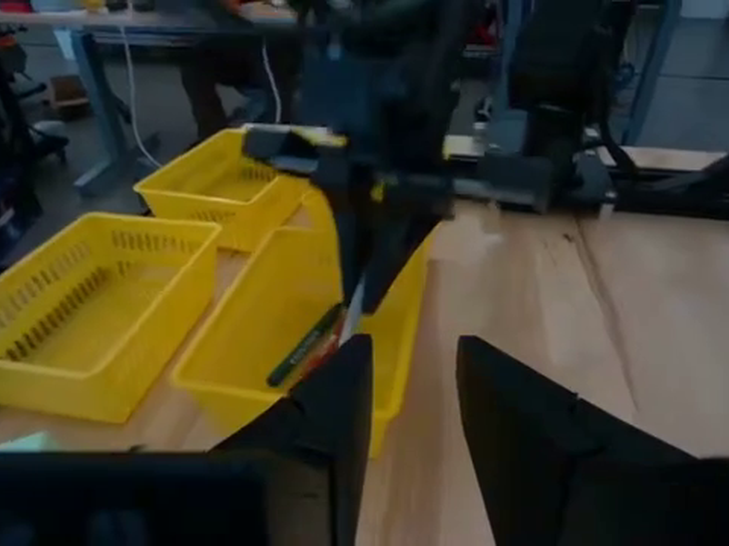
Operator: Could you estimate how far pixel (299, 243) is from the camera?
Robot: About 35.0 cm.
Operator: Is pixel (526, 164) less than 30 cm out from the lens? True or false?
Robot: True.
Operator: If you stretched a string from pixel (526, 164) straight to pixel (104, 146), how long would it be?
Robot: About 308.5 cm.
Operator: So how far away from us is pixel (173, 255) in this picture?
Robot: About 37.5 cm.
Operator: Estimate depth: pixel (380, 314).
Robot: About 35.6 cm.
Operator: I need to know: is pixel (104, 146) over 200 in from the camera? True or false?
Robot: False.
